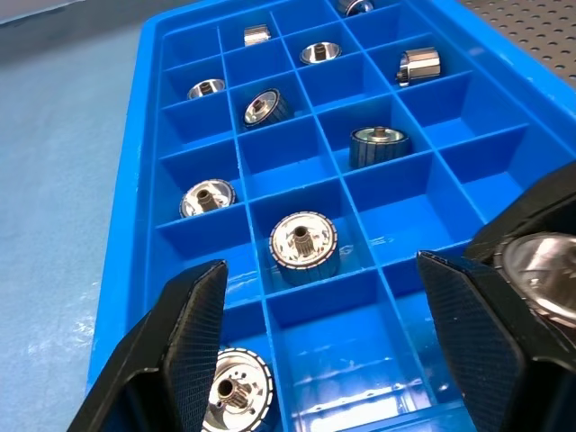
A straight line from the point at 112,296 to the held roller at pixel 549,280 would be 15.5 cm long.
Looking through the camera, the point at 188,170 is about 24.0 cm away.
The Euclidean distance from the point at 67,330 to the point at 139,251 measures 9.0 cm.
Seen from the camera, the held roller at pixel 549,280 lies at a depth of 9.3 cm.
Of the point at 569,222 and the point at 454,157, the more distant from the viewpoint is the point at 454,157.
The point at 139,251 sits 16.9 cm from the camera.
